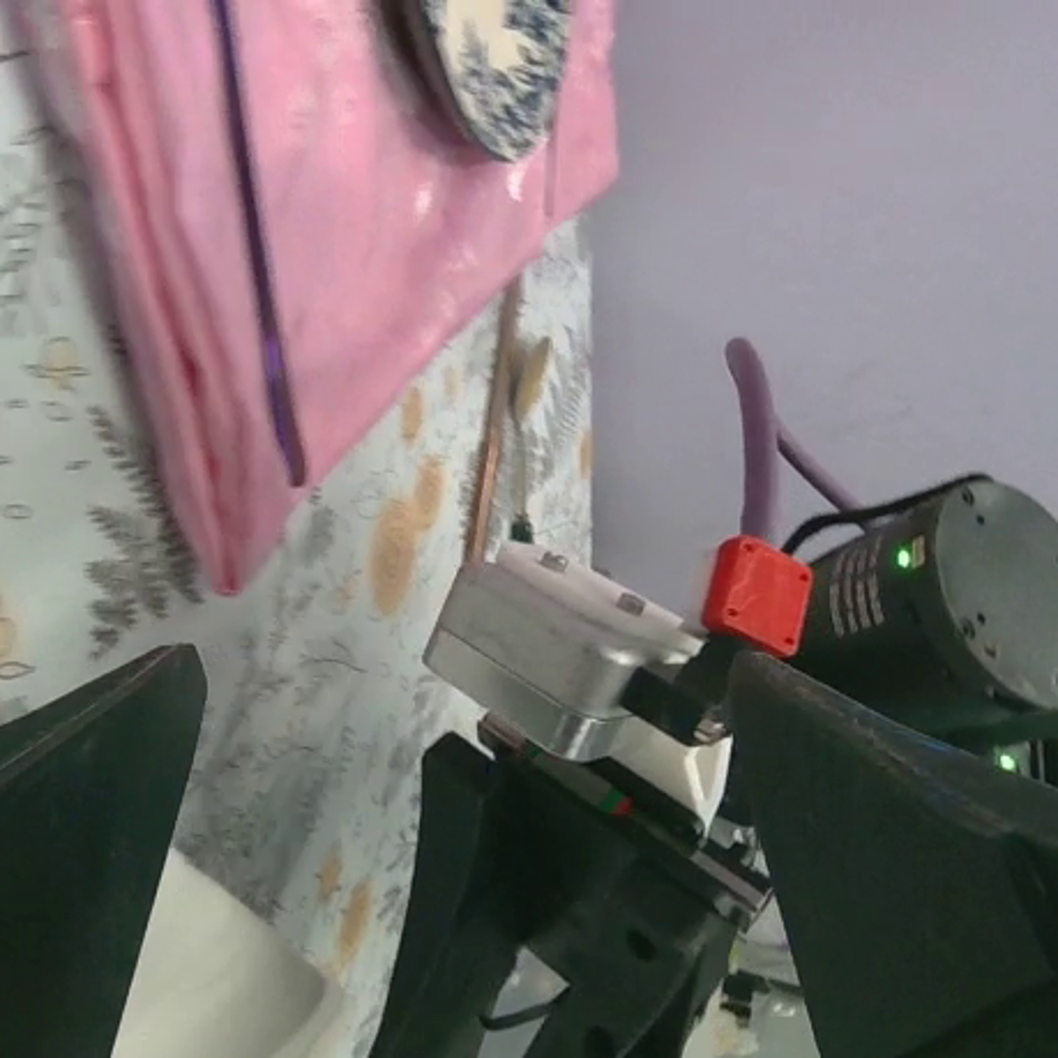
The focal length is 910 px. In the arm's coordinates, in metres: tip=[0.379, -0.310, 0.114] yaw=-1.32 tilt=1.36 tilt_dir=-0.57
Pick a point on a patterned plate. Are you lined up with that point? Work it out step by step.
Patterned plate: pixel (492, 51)
Where the gripper would land if lowered vertically: (28, 633)
Offset right in the image ≈ 0.239 m
Offset up in the image ≈ 0.191 m
Image right, in the arm's axes = (cos(yaw), sin(yaw)) = (cos(-1.32), sin(-1.32)) = (0.248, -0.969)
Image up, in the arm's axes = (-sin(yaw), cos(yaw)) = (0.969, 0.248)
Move = offset right * image right + offset up * image up = 0.239 * (0.248, -0.969) + 0.191 * (0.969, 0.248) = (0.244, -0.184) m
Goal = tip + move = (0.379, -0.310) + (0.244, -0.184) = (0.623, -0.494) m
Length of the move = sqrt(0.244^2 + (-0.184)^2) = 0.306 m
Lined up (within 0.02 m)? 0.306 >= 0.02, so no
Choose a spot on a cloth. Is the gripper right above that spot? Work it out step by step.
Cloth: pixel (393, 229)
Where the gripper would land if lowered vertically: (28, 633)
Offset right in the image ≈ 0.157 m
Offset up in the image ≈ 0.105 m
Image right, in the arm's axes = (cos(yaw), sin(yaw)) = (cos(-1.32), sin(-1.32)) = (0.248, -0.969)
Image up, in the arm's axes = (-sin(yaw), cos(yaw)) = (0.969, 0.248)
Move = offset right * image right + offset up * image up = 0.157 * (0.248, -0.969) + 0.105 * (0.969, 0.248) = (0.141, -0.126) m
Goal = tip + move = (0.379, -0.310) + (0.141, -0.126) = (0.520, -0.436) m
Length of the move = sqrt(0.141^2 + (-0.126)^2) = 0.189 m
Lined up (within 0.02 m)? 0.189 >= 0.02, so no
